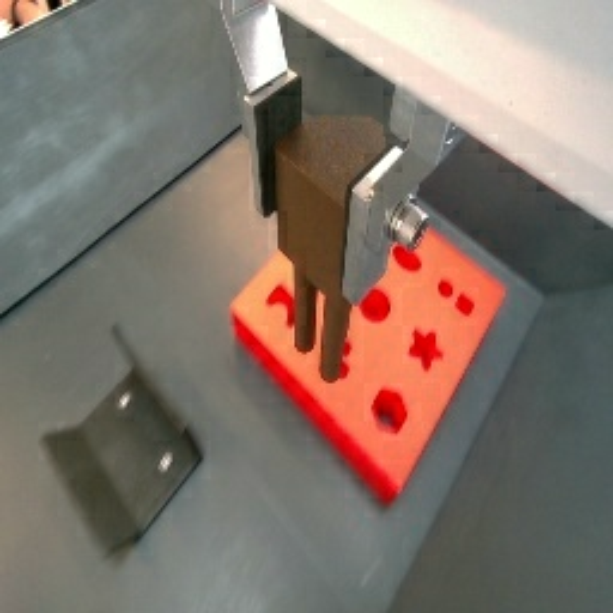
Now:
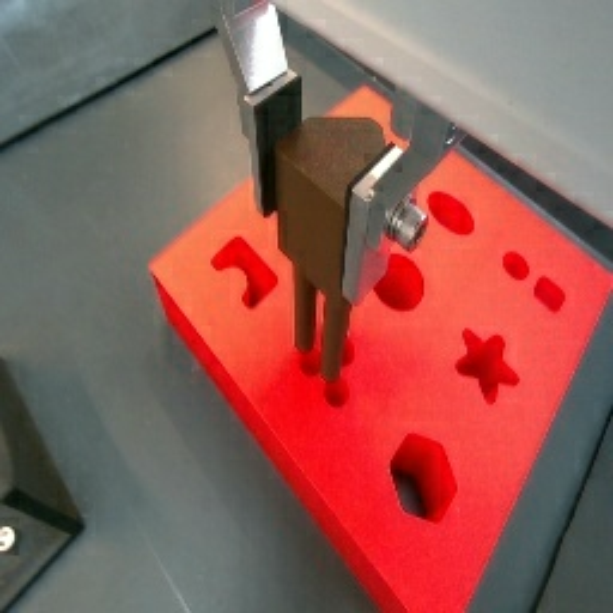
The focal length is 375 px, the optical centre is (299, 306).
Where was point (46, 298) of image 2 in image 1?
[157, 329]
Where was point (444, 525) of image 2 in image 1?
[400, 433]
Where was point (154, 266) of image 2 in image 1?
[232, 305]
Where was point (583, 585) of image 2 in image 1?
[480, 464]
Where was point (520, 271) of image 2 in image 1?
[448, 292]
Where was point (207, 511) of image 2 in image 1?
[270, 445]
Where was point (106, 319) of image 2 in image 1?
[196, 340]
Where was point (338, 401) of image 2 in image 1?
[343, 375]
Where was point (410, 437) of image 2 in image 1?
[382, 391]
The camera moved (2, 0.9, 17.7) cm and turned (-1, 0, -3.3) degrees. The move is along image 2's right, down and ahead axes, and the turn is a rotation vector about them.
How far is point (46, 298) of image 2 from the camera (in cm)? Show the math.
In image 1: (157, 329)
Lens distortion: small
With the camera's turn undone = (157, 329) rotated by (1, 0, 3.3) degrees = (156, 314)
Shift in x = 156 − 46 = 110 px
Pixels from centre = 156 − 299 = -143 px
Depth = (focal length × move right − pixels from centre × move ahead) / shift = (375 × 2 − (-143) × 17.7) / 110 = (750 − (-2531.1)) / 110 = 3281.1 / 110 = 29.8 cm
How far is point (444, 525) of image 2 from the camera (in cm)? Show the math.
In image 1: (400, 433)
Lens distortion: small, but non-square pixels can throw off triangulation
Depth ≈ 18.9 cm
